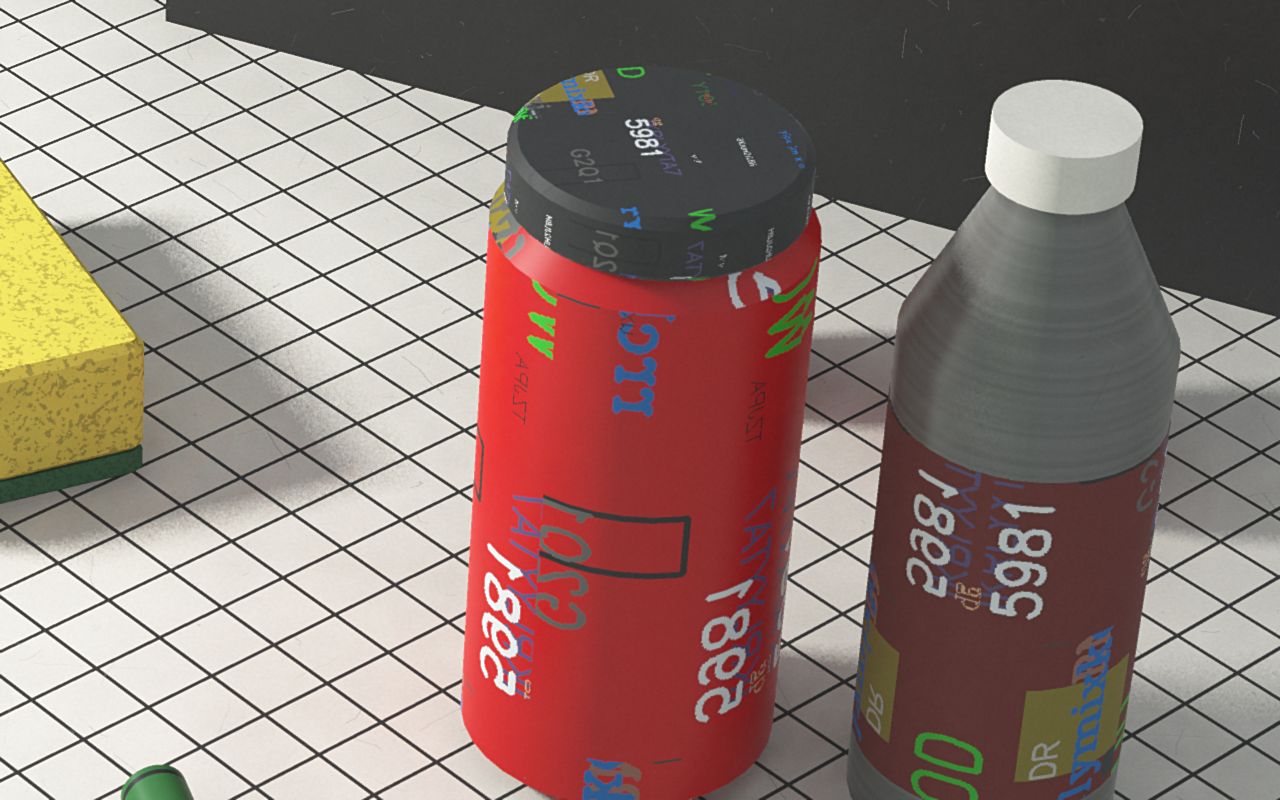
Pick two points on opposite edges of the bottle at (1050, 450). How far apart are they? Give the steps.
Actual size ≈ 5.8 cm
Edges: (884, 430), (1164, 464)
Size in pixels = √((1164 − 884)² + (464 − 430)²) = 282 px
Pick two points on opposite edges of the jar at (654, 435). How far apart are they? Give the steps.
Actual size ≈ 6.7 cm
Edges: (477, 425), (800, 444)
Size in pixels = √((800 − 477)² + (444 − 425)²) = 324 px
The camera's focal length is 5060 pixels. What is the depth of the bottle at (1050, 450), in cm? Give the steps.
Depth = focal length × actual size ÷ size in pixels = 5060 × 5.8 ÷ 282 = 104.1 cm
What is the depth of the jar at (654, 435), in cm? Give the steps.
Depth = focal length × actual size ÷ size in pixels = 5060 × 6.7 ÷ 324 = 104.6 cm
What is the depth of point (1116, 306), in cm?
100.9
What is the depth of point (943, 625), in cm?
104.3
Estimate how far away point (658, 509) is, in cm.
103.1
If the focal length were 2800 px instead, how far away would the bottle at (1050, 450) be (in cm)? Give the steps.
Depth = focal length × actual size ÷ size in pixels = 2800 × 5.8 ÷ 282 = 57.6 cm
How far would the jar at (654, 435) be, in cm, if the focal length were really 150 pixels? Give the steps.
Depth = focal length × actual size ÷ size in pixels = 150 × 6.7 ÷ 324 = 3.1 cm
